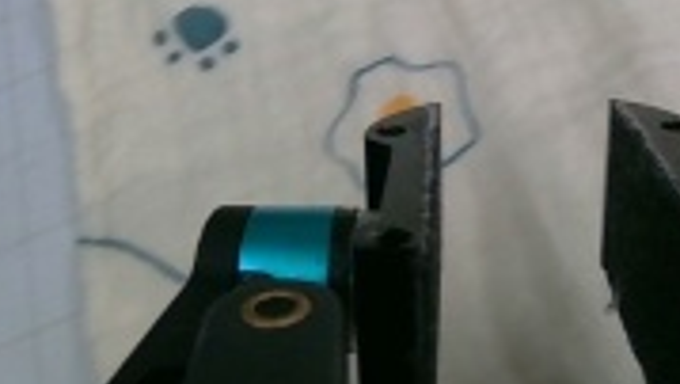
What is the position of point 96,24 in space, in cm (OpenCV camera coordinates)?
(-5.2, -3.7, 18.5)

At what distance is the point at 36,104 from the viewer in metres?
0.179

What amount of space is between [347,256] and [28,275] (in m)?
0.099

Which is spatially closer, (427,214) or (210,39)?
(427,214)

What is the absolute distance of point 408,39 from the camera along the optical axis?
0.158 meters

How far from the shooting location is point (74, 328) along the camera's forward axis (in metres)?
0.150

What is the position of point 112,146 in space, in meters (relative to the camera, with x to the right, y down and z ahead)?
(-0.044, -0.009, 0.167)

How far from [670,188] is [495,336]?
0.053 meters

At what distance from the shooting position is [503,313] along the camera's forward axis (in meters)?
0.128

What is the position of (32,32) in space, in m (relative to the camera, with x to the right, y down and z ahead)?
(-0.067, -0.036, 0.190)

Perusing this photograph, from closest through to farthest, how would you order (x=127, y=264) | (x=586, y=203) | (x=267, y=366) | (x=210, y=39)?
(x=267, y=366)
(x=586, y=203)
(x=127, y=264)
(x=210, y=39)

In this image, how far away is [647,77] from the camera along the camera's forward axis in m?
0.139

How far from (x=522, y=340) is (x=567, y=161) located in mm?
32

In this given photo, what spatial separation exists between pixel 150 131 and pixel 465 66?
0.206 feet

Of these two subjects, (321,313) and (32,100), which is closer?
(321,313)

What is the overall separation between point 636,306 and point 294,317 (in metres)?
0.041

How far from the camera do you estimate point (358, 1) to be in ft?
0.546

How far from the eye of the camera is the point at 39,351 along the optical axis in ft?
0.491

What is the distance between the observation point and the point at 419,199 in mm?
79

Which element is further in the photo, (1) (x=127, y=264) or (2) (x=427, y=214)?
(1) (x=127, y=264)

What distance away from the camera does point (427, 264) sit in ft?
0.243

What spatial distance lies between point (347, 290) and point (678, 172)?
0.035 metres

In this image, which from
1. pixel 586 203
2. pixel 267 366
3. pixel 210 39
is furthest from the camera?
pixel 210 39
